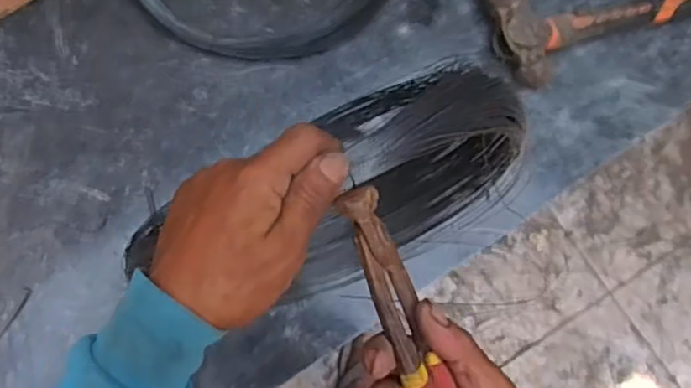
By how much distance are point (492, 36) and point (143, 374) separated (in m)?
0.507

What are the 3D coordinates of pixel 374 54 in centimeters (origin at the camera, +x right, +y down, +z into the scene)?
(2.5, -14.1, 65.2)

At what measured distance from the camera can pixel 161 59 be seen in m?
0.620

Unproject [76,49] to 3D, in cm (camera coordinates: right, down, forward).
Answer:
(-27.6, -14.7, 60.9)

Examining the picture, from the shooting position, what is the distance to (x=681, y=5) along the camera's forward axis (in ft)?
2.241

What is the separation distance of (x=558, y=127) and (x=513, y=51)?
0.281ft

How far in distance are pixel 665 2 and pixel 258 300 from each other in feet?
1.828

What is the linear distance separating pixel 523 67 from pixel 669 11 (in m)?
0.156

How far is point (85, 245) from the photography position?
58.4 cm

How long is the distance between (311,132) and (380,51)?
13.17 inches

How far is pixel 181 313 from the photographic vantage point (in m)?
0.305

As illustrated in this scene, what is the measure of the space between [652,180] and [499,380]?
1.291 m

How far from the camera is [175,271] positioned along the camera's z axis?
314 mm

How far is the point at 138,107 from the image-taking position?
612 millimetres

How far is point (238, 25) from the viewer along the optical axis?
0.642 metres

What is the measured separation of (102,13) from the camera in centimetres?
62.0

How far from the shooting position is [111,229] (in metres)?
0.589

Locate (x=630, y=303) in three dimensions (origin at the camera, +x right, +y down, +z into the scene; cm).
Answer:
(55.5, 21.3, 148.1)
